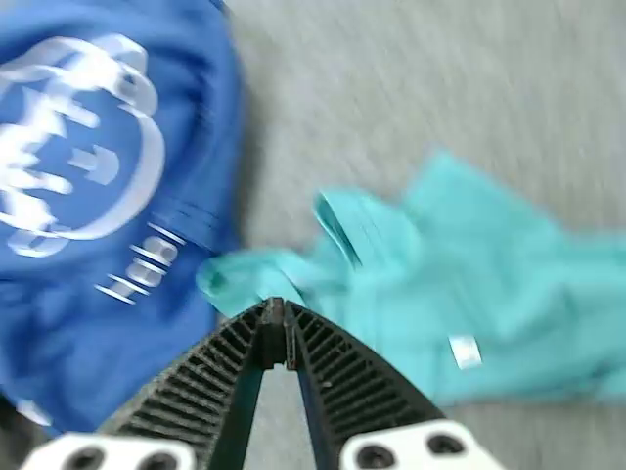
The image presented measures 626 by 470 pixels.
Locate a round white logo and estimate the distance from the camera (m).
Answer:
(73, 147), 0.244 m

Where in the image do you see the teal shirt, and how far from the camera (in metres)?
[509, 264], 0.279 metres

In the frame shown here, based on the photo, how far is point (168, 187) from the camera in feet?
0.843

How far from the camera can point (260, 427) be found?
275mm

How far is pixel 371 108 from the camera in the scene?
0.295m

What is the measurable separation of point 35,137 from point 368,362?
0.757 ft

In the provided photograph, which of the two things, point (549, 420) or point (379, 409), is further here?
point (549, 420)

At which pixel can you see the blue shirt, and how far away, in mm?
(59, 323), 260 mm

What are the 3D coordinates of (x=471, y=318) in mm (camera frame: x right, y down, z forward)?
(104, 53, 274)

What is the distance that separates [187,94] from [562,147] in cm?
24.2

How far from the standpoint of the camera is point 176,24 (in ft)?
0.841

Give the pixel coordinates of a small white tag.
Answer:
(466, 351)

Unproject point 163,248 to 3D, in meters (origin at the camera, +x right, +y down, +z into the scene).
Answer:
(-0.081, 0.009, 0.261)

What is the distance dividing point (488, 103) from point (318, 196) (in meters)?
0.129

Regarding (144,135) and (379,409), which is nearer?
(379,409)

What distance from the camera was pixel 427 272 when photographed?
0.277 meters

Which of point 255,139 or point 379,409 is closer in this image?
point 379,409

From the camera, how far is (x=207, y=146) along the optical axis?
0.268m

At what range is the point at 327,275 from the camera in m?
0.279

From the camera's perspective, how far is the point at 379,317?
274 millimetres

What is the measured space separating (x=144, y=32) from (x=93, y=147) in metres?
0.070
